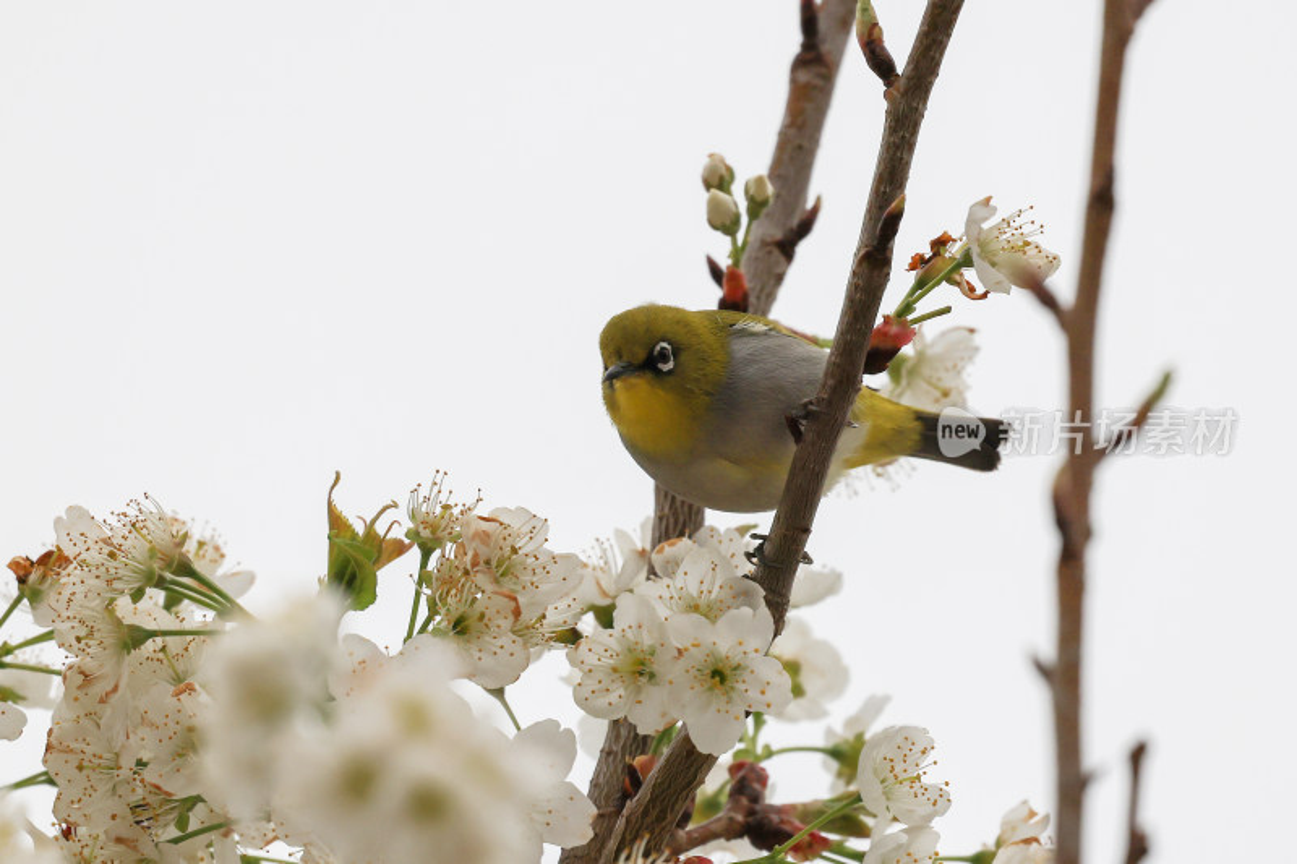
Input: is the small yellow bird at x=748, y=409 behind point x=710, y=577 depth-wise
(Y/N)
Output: Y
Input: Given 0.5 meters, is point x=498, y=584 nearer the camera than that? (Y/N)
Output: Y
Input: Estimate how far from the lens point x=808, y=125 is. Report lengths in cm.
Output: Roughly 45.7 centimeters
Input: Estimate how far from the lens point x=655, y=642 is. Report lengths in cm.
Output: Roughly 34.7 centimeters
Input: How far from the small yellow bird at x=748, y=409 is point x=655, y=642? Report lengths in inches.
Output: Roughly 5.8 inches
